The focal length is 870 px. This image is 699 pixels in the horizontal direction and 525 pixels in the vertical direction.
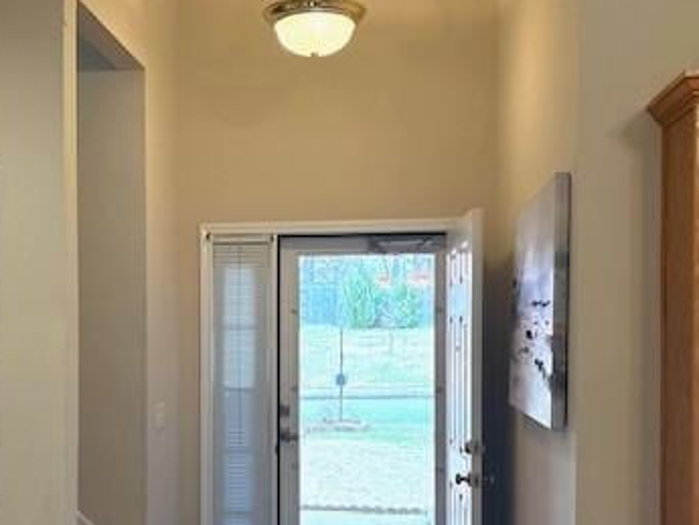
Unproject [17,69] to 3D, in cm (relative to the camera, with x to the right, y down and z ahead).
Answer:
(-111, -65, 287)

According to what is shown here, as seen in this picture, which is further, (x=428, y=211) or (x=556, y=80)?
(x=428, y=211)

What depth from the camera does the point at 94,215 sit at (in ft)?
12.4

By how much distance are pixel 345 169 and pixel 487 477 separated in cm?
171

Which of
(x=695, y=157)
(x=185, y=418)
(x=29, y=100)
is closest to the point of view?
(x=695, y=157)

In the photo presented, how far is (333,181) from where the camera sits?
453 centimetres

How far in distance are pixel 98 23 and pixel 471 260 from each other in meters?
1.74

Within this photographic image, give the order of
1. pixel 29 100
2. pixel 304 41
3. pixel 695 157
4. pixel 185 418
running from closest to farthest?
pixel 695 157 < pixel 29 100 < pixel 304 41 < pixel 185 418

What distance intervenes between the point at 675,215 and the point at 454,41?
2.47 meters

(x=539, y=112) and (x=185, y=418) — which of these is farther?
(x=185, y=418)

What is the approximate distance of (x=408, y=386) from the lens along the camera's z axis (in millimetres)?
4579

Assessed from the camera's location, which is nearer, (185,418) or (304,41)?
(304,41)

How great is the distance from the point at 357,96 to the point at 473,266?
1351 millimetres

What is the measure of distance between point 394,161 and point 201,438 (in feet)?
5.71

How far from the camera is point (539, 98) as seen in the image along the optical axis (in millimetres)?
3183

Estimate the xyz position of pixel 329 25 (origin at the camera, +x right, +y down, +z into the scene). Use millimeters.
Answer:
(-89, -919, 3506)

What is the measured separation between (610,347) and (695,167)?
53cm

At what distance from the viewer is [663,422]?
2.39 m

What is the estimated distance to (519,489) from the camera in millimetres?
3667

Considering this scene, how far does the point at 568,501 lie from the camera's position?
2530 millimetres

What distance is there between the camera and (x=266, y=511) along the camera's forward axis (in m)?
4.45

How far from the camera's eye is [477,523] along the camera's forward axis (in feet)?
11.9

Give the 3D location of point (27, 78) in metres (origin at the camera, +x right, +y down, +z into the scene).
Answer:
(-1.08, -0.62, 2.86)
